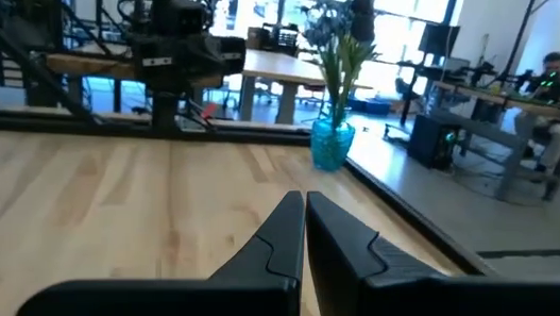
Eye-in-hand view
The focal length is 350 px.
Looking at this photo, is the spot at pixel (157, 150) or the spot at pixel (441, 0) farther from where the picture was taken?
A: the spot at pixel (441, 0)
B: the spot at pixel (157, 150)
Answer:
A
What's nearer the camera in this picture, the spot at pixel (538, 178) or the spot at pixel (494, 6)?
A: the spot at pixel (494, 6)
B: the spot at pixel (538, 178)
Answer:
B
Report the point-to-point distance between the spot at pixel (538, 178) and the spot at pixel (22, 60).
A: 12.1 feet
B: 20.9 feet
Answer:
A
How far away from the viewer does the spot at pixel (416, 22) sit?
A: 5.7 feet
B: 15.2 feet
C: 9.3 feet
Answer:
B
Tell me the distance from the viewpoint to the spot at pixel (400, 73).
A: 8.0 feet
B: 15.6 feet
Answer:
B
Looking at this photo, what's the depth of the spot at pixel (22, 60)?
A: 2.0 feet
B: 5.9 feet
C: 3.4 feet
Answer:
A
